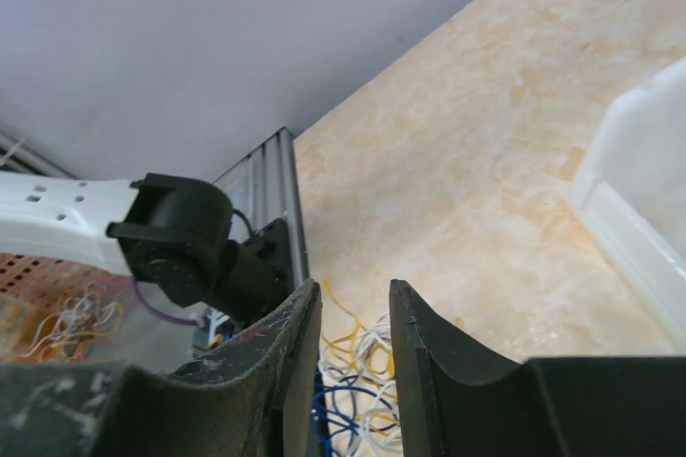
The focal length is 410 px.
forward distance from the fingertips along the gripper's pointing direction to the white bin near x=672, y=192: 4 inches
the white bin near x=672, y=192 offset from gripper (L/R): 7 inches right
